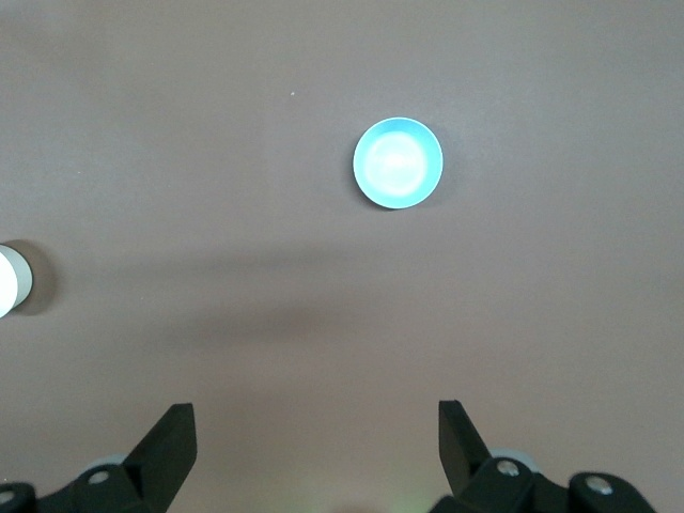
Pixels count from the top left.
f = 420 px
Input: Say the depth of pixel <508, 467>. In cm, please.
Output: Approx. 10.3 centimeters.
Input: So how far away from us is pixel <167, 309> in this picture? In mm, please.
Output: Approx. 645 millimeters.
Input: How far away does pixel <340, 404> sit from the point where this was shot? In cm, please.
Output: Approx. 66.1 centimeters.
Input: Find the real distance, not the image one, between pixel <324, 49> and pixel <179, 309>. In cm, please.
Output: Approx. 44.2 centimeters.
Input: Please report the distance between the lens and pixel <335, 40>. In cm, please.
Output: Approx. 56.9 centimeters.
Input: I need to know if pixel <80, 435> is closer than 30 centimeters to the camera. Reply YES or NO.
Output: NO.
